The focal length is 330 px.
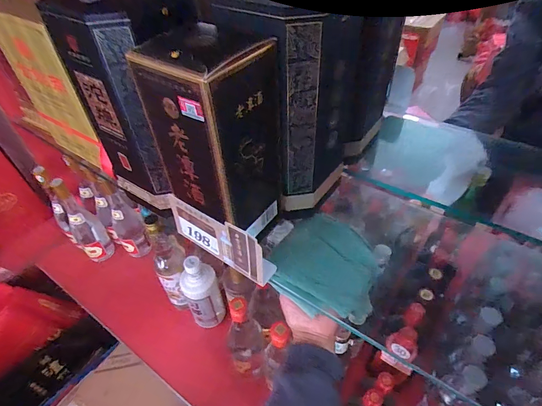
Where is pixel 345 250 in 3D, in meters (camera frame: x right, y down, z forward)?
(0.106, 0.068, 0.471)

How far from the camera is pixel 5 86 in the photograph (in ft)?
2.42

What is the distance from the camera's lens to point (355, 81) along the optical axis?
441 mm

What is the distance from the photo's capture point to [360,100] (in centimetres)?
48.9

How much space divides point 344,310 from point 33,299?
2.745ft

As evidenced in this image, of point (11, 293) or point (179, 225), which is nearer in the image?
point (179, 225)

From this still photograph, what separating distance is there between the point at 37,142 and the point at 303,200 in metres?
0.70

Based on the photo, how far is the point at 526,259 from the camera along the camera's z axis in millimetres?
636

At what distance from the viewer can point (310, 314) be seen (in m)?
0.43

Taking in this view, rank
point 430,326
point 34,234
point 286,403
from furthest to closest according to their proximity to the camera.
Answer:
point 34,234 → point 430,326 → point 286,403

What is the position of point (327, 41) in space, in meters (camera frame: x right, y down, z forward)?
(0.057, -0.164, 0.338)

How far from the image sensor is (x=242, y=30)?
32.7 cm

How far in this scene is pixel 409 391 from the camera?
0.63 m

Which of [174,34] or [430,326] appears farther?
[430,326]

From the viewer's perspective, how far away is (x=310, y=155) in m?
0.42

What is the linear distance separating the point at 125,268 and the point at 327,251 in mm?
801

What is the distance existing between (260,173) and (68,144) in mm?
475

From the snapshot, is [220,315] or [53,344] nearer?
[220,315]

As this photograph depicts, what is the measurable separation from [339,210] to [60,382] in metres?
0.82

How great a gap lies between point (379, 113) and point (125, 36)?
1.367ft

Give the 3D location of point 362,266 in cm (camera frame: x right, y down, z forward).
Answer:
(12.5, 8.6, 45.3)

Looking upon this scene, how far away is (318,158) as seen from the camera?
0.44 m

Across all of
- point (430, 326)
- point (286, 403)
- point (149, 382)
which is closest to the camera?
point (286, 403)
